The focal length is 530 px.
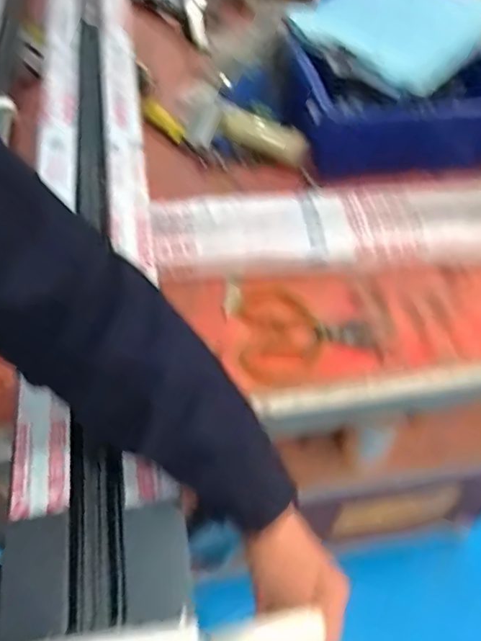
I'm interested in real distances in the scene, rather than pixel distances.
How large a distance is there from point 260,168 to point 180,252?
221 millimetres

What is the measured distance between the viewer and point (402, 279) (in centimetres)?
65.3

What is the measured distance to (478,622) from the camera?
5.315ft

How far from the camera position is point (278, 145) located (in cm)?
79.4

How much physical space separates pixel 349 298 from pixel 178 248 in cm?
21.0

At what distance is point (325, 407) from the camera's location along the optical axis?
1.951ft

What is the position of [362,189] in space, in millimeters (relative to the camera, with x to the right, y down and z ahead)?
(162, -174, 726)

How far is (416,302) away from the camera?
653 millimetres

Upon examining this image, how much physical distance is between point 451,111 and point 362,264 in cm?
25.5

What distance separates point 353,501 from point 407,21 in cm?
90.1

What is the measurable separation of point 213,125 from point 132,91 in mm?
126

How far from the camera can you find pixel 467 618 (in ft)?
5.327

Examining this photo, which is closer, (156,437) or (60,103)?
(156,437)

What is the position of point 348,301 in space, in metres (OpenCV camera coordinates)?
(0.127, -0.022, 0.631)

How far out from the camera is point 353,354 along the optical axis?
59.8 cm

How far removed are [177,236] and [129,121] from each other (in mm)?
212

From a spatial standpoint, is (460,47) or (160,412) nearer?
(160,412)

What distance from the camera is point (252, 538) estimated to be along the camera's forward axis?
39.2 centimetres

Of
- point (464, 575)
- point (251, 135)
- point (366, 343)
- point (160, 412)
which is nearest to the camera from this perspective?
point (160, 412)

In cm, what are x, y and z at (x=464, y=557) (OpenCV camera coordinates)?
(72.7, 77.0, 171.1)

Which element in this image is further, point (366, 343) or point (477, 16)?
point (477, 16)

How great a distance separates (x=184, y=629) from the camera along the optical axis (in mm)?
352

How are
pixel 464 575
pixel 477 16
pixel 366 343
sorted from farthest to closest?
pixel 464 575 > pixel 477 16 > pixel 366 343
